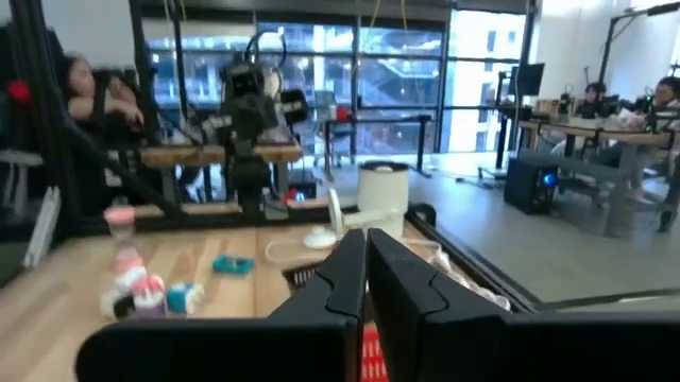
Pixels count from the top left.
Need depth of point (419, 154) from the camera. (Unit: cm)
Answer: 477.4 cm
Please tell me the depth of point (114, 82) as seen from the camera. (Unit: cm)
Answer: 187.9 cm
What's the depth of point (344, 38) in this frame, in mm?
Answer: 4446 mm
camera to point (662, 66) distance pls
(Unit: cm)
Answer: 316.1 cm
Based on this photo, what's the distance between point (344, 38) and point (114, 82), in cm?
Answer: 318.0 cm
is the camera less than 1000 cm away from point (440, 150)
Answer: yes
